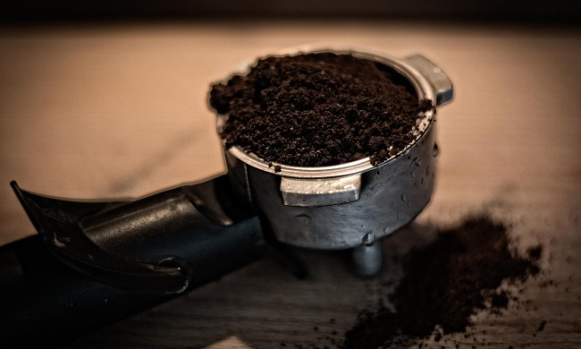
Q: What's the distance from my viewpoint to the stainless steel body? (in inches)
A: 9.2 inches
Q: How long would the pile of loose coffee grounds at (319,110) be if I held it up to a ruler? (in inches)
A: 2.5 inches
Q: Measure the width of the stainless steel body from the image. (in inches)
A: 2.6 inches
